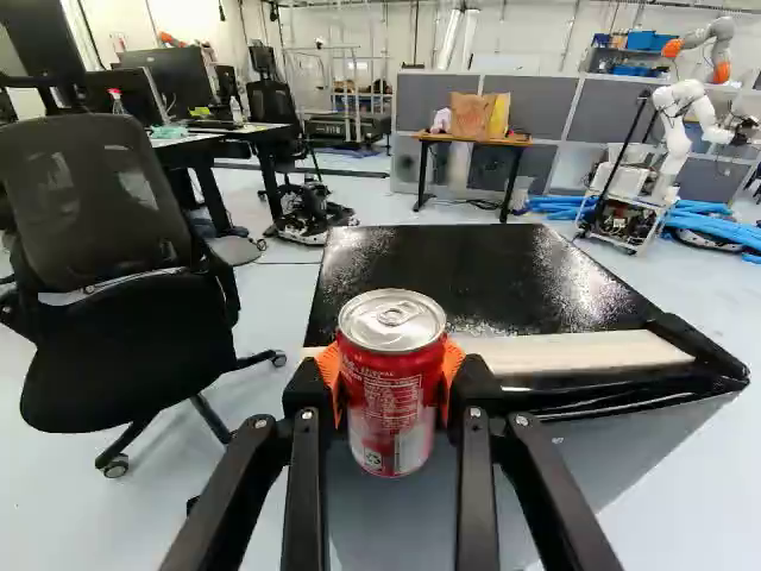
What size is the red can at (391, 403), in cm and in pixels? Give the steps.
Physical size ≈ 11.6 cm
Endpoints: (391, 289), (391, 476)
Size in the image = 476 - 289 = 187 px
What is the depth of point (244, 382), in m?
1.209
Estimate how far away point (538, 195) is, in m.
3.007
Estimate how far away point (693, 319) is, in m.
1.672
